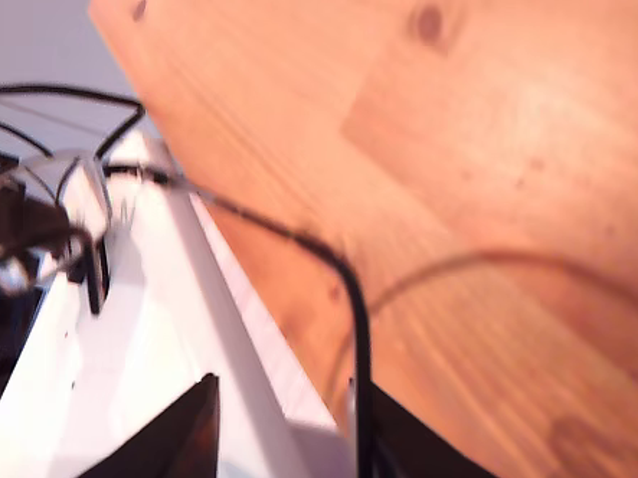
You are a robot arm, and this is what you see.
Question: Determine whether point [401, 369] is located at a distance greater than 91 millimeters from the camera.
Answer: yes

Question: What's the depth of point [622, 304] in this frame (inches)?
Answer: approximately 6.7 inches

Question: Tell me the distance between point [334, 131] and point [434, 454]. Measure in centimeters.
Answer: approximately 21.3 centimeters

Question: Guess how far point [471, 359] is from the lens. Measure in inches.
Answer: approximately 8.0 inches

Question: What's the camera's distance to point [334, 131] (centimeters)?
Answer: approximately 29.4 centimeters

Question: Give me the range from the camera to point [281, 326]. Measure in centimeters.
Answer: approximately 29.2 centimeters

